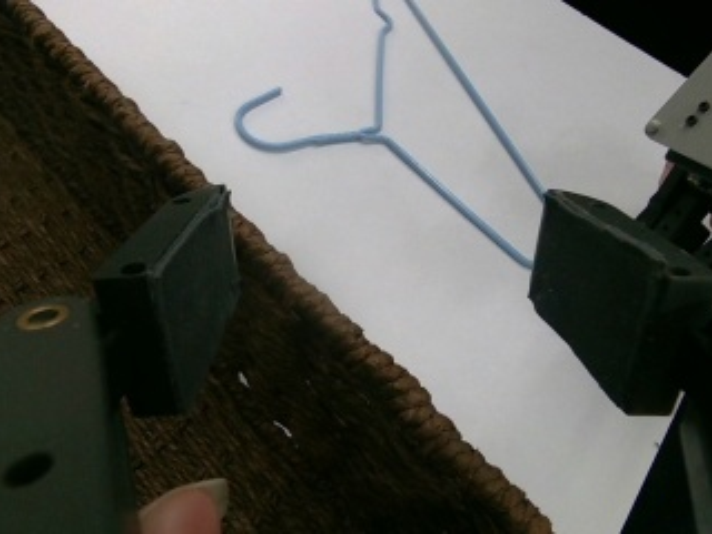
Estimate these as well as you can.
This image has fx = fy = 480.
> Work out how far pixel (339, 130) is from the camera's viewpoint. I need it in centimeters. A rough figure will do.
Approximately 34 cm.
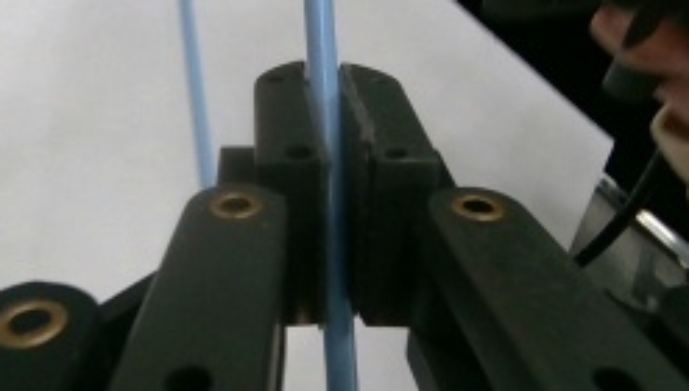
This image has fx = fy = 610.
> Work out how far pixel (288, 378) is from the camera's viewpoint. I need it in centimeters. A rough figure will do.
Approximately 27 cm.
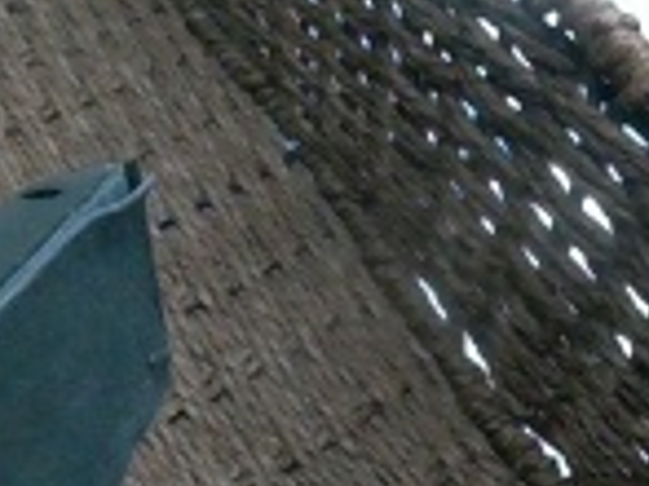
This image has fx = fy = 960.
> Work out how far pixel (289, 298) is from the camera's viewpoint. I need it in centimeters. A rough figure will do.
Approximately 25 cm.
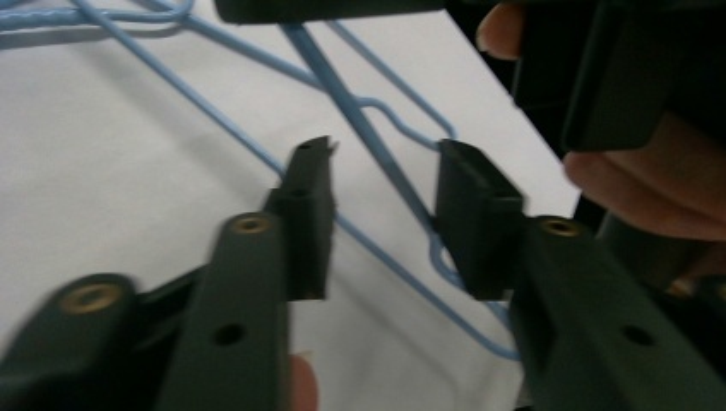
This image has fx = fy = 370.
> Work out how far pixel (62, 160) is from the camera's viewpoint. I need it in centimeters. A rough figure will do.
Approximately 11 cm.
